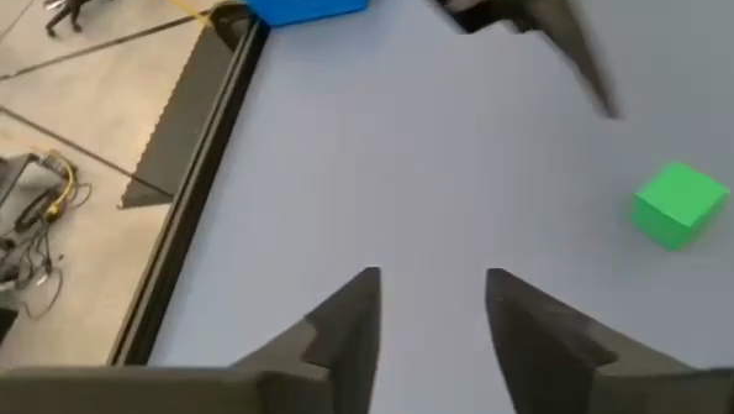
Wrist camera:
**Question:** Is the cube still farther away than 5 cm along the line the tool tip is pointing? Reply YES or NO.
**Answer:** YES

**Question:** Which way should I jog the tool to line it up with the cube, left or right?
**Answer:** Right

